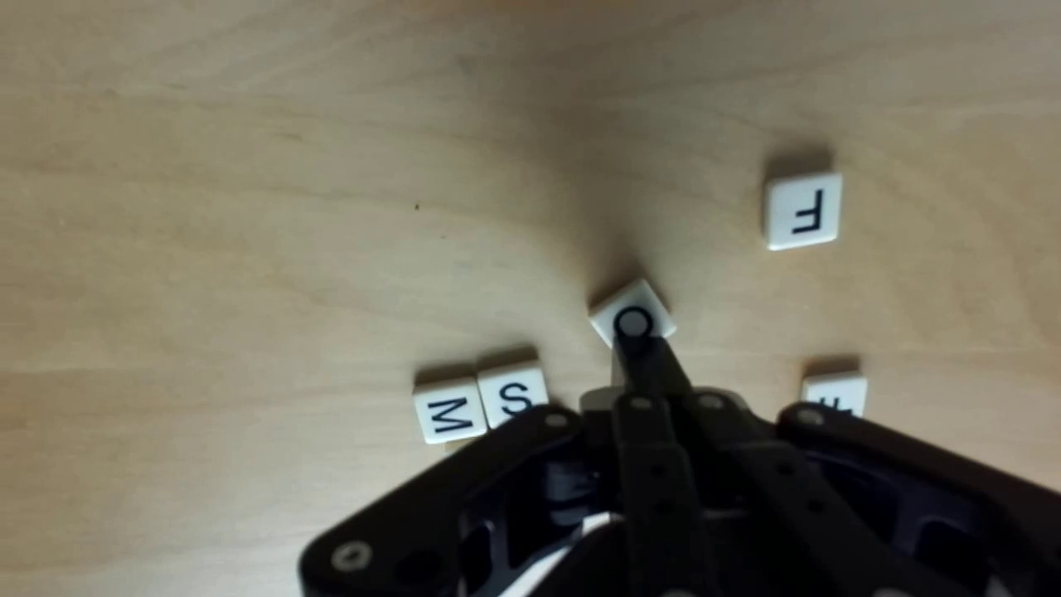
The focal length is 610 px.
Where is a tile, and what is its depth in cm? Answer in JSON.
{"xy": [801, 220], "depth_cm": 15.8}
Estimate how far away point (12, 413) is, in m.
0.167
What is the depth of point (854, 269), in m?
0.171
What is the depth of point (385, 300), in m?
0.162
